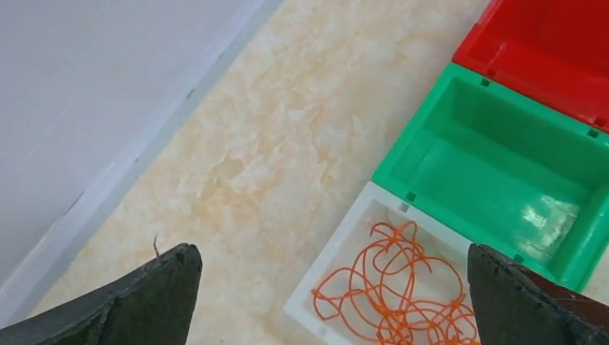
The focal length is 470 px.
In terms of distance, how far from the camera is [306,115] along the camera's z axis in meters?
0.487

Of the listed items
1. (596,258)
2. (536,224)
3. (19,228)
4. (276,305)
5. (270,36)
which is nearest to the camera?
(596,258)

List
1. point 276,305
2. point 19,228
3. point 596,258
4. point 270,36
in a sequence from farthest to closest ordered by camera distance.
point 270,36 → point 19,228 → point 276,305 → point 596,258

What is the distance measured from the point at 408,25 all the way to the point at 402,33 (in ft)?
0.039

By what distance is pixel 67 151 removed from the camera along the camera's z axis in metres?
0.469

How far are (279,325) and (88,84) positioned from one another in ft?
0.935

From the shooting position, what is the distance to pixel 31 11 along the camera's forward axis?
37.0 centimetres

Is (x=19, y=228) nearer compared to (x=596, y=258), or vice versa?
(x=596, y=258)

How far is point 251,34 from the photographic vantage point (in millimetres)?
540

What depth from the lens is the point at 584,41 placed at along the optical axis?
41.1cm

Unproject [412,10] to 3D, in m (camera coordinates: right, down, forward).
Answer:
(0.116, -0.173, 0.497)

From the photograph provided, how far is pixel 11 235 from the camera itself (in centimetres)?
46.8

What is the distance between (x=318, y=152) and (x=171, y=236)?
173 millimetres

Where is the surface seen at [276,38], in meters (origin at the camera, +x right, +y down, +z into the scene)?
(-0.030, -0.150, 0.530)

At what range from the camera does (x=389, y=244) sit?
410mm

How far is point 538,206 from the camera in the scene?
0.396m

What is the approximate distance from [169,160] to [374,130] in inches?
8.75

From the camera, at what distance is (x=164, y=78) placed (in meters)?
0.518

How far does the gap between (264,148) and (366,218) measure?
0.164 m

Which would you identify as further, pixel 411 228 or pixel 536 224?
pixel 536 224

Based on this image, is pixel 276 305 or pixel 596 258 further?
pixel 276 305

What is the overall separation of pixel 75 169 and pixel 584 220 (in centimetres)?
48.1

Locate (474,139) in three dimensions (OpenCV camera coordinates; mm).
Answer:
(160, -31, 430)
